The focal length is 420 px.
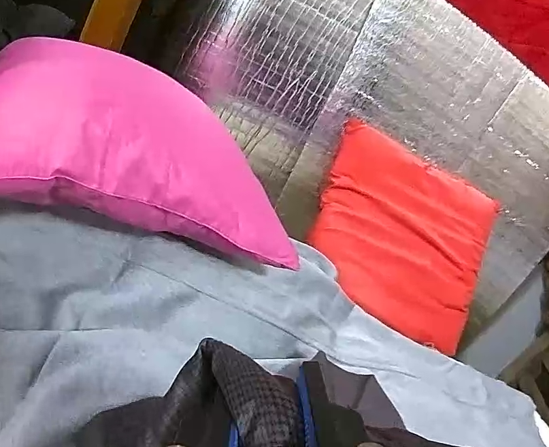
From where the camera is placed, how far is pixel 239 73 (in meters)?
0.820

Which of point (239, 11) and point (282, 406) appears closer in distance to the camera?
point (282, 406)

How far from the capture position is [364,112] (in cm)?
83.6

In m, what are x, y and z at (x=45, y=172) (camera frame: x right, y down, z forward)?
(-0.185, -0.045, 0.304)

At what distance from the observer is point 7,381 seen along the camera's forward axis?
285 millimetres

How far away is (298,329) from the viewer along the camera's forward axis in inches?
20.16

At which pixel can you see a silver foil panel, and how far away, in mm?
(403, 58), 776 mm

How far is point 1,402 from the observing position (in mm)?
267

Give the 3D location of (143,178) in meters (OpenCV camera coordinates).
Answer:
(-0.115, -0.041, 0.360)

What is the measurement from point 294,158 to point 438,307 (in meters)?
0.430

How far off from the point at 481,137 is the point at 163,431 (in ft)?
2.948

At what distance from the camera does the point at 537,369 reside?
1.018 meters

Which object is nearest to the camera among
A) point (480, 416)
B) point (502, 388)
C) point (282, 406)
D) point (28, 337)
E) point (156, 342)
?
point (282, 406)

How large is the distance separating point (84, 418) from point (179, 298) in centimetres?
17.4

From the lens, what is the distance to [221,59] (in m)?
0.807

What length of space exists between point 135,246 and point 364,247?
1.461 feet

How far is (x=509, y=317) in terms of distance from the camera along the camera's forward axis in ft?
3.385

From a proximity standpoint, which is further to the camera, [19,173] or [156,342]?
[156,342]
